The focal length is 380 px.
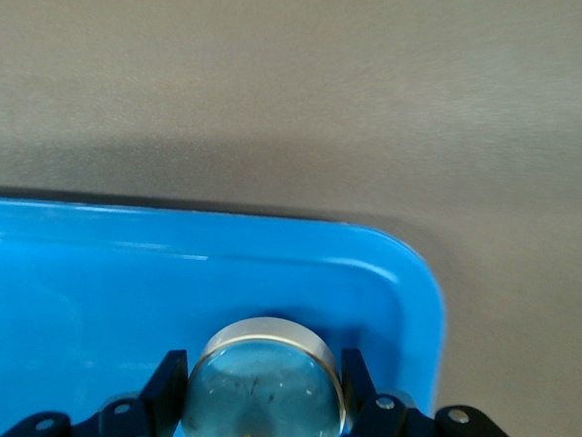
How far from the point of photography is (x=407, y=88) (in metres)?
0.149

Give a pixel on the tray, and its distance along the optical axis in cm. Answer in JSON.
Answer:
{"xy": [90, 293], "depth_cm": 16.8}

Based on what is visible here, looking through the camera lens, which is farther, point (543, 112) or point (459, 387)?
point (459, 387)

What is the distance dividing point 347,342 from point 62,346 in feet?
0.432

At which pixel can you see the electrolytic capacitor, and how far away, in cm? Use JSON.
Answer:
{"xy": [263, 387], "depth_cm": 12.4}

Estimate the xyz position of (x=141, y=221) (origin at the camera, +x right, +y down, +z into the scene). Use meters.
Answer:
(-0.052, 0.001, 0.131)

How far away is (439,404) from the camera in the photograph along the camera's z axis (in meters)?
0.173

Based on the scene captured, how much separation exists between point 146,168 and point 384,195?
0.327 feet

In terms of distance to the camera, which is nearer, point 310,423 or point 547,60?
point 310,423

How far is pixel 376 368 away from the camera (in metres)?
0.158

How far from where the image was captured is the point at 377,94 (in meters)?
0.150

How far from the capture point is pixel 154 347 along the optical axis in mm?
172

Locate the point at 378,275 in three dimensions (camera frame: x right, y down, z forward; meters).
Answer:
(0.030, 0.020, 0.131)

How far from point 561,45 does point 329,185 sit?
10.1 centimetres

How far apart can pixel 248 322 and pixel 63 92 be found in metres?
0.120

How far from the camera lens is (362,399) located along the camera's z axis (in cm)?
11.7

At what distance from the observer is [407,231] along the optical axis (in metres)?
0.159

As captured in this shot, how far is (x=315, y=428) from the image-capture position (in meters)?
0.124

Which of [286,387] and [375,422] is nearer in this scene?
[375,422]
